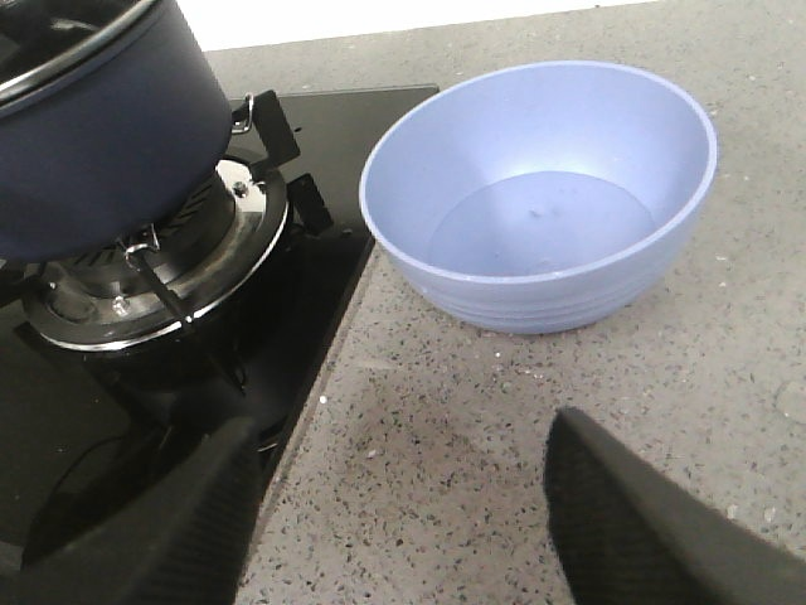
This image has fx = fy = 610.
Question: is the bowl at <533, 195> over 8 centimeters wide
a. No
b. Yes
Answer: b.

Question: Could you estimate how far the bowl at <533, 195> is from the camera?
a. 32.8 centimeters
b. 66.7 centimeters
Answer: a.

